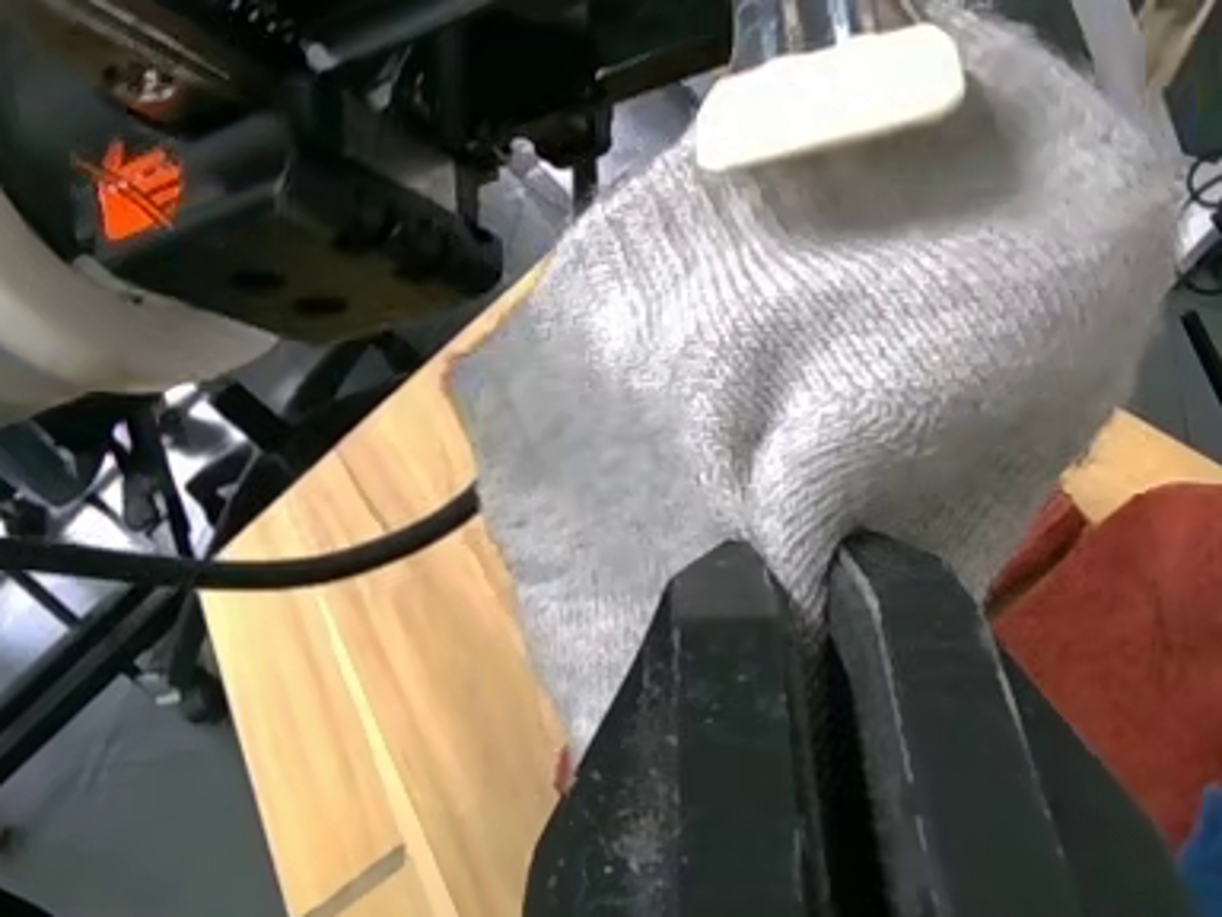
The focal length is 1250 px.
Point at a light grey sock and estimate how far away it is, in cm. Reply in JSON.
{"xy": [797, 355], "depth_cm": 9.8}
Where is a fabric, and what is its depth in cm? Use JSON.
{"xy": [1179, 625], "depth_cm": 31.6}
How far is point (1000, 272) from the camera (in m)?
0.099
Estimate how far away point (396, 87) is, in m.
0.135
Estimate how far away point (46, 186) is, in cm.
14.8
